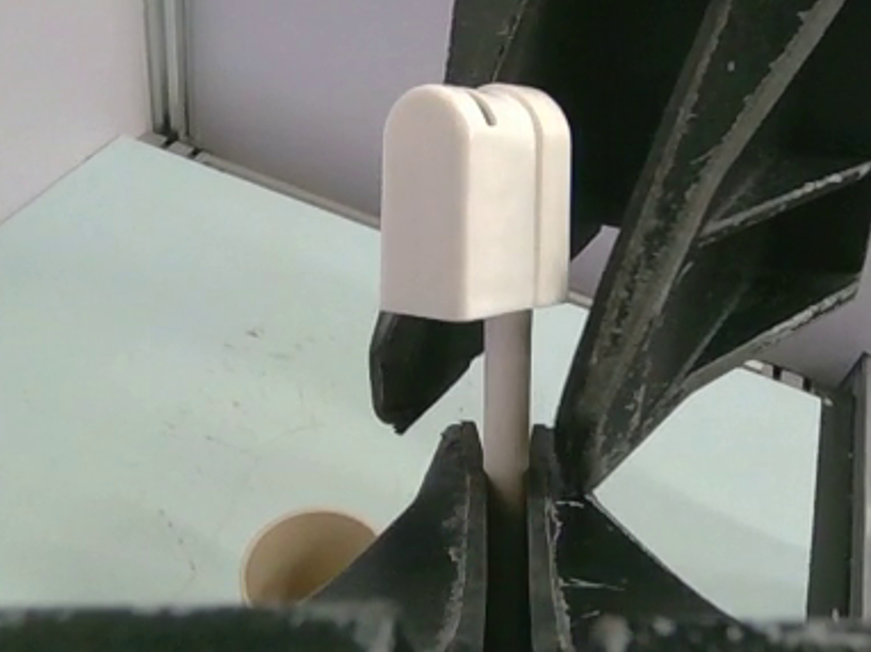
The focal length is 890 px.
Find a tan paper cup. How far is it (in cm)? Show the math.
Location: (299, 552)
Edge pixels: (242, 595), (350, 515)
Size in pixels = √((350 - 242)² + (595 - 515)²) = 134 px
True size ≈ 6.7 cm
Distance = focal length × true size / size in pixels = 890 × 6.7 / 134 = 44.5 cm
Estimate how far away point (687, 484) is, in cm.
69.1
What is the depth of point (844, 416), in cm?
78.6
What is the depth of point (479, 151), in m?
0.113
